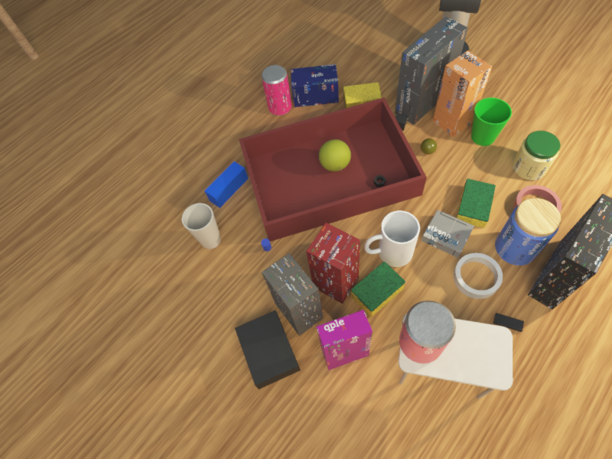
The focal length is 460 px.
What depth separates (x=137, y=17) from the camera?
150.6cm

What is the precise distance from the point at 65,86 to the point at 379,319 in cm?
116.0

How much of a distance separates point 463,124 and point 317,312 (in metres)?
0.618

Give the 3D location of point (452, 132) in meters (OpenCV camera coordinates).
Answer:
(0.370, -0.245, 1.151)

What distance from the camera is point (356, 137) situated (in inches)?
46.60

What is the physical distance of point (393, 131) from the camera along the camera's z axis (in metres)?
1.124

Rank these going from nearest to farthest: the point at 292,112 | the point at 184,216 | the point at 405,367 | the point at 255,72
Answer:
the point at 405,367 < the point at 184,216 < the point at 292,112 < the point at 255,72

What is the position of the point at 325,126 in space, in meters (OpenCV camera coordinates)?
(0.050, -0.262, 1.161)

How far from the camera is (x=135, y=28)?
4.850 ft

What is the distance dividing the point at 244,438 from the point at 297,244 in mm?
420

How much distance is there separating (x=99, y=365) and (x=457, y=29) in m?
1.092

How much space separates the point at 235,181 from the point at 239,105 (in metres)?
0.283

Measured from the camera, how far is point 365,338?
0.789m

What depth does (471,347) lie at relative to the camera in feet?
2.508

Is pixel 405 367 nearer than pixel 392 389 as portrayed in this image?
Yes

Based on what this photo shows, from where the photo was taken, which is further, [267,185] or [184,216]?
[267,185]

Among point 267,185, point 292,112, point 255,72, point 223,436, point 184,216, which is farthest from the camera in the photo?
point 255,72

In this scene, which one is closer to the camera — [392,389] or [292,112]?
[392,389]

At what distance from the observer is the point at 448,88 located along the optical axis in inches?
41.95

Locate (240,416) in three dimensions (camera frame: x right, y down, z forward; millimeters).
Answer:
(-127, 364, 885)

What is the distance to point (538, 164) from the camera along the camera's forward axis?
3.348 feet

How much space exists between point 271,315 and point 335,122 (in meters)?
0.523

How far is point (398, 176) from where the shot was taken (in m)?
1.115
